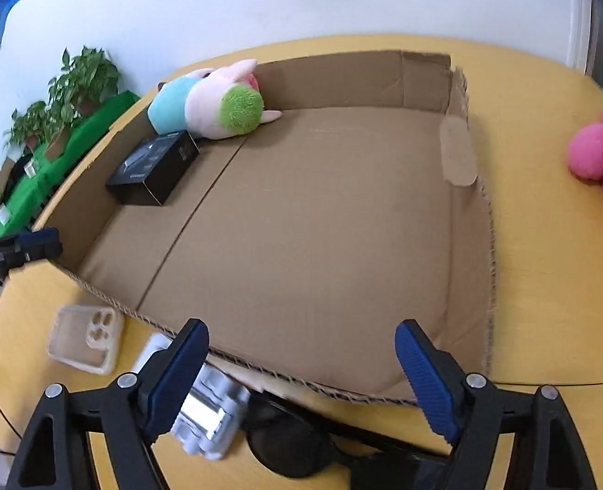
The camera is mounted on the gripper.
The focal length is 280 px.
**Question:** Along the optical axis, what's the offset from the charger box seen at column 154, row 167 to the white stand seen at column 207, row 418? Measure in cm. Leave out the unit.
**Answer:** -13.2

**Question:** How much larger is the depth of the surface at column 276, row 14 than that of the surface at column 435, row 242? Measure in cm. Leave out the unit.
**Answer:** 42.8

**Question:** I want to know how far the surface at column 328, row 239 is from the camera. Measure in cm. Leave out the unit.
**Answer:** 23.1

